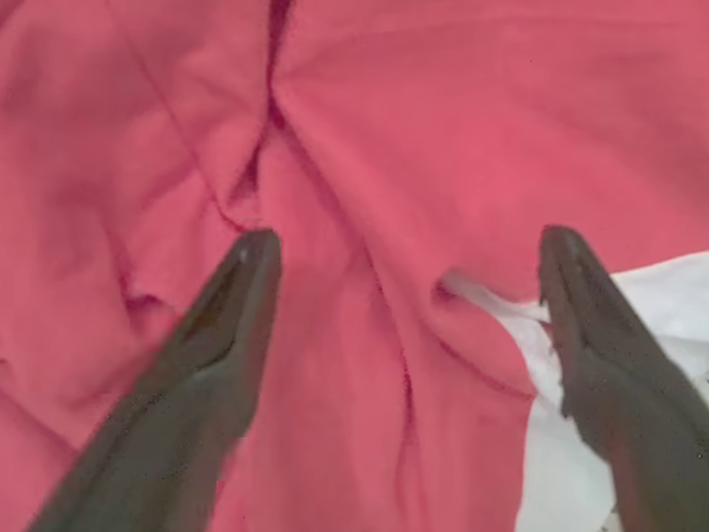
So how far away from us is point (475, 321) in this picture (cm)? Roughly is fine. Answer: 15
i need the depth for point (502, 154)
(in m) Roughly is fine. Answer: 0.15
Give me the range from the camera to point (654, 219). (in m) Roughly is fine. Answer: 0.16
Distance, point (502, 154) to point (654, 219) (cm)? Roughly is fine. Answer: 4
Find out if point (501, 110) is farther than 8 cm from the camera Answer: Yes.
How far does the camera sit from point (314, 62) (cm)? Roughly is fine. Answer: 14
